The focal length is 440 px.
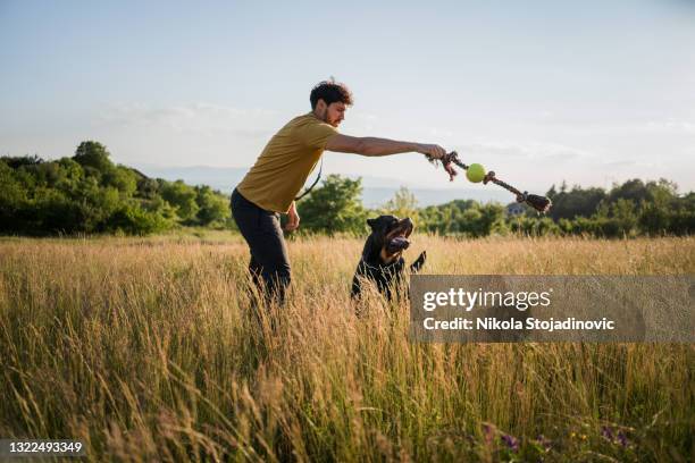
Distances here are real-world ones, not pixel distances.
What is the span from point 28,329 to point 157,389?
2063mm

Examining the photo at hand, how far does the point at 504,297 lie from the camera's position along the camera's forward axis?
3088 millimetres

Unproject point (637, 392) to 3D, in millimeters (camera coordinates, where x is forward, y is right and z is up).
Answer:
(2363, 1574, -872)

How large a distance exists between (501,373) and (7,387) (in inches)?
115

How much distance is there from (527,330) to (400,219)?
153cm

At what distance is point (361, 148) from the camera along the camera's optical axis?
2.96 m

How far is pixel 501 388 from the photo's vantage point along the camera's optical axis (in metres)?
2.31

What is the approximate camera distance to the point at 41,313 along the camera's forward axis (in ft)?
12.2

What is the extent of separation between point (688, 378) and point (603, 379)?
41 centimetres

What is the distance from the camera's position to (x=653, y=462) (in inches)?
71.2

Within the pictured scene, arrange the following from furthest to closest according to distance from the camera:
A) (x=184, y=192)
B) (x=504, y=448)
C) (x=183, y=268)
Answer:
(x=184, y=192) > (x=183, y=268) > (x=504, y=448)

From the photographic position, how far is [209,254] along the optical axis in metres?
7.49

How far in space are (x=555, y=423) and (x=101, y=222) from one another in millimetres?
24230

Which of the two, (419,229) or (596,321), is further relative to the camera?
(419,229)

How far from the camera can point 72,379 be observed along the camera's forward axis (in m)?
2.32

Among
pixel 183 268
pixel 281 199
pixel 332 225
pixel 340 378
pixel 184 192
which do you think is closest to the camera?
pixel 340 378

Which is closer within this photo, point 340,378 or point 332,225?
point 340,378

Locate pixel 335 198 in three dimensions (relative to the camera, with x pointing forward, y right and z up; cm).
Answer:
(1906, -52, 147)

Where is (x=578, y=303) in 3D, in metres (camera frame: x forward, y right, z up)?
(2.91, 1.54, -0.48)

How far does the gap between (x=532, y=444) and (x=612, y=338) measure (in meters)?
1.29

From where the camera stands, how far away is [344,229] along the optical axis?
61.7 feet

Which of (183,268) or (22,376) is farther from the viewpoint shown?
(183,268)

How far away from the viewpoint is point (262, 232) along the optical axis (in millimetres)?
3449
